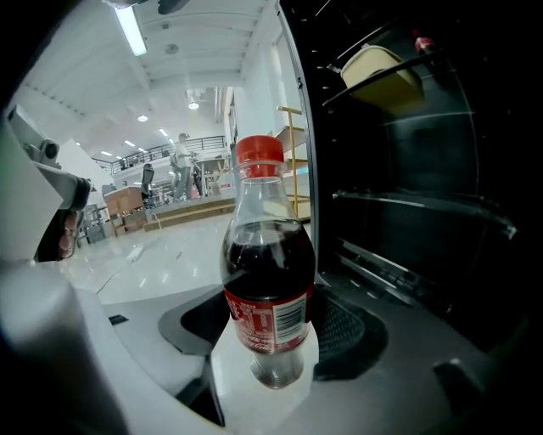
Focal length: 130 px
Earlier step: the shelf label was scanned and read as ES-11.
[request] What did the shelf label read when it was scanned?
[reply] The shelf label read ES-11.
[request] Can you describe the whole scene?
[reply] A clear bottle of dark liquid stands upright in front of the camera, between dark gripper pads. To the right is a dark cabinet with shelves, and a pale yellow container sits on an upper one. To the left is a bright indoor hall with a shiny floor, ceiling lights and equipment in the background.
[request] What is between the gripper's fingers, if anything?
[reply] A bottle of dark drink
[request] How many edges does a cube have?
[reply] Twelve edges
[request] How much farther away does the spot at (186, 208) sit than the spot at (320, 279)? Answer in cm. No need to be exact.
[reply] About 157 cm
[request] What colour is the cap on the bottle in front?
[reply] The cap is red.
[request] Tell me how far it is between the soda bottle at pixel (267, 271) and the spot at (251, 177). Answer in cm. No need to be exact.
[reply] About 6 cm
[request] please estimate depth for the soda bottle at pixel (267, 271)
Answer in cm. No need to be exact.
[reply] About 7 cm
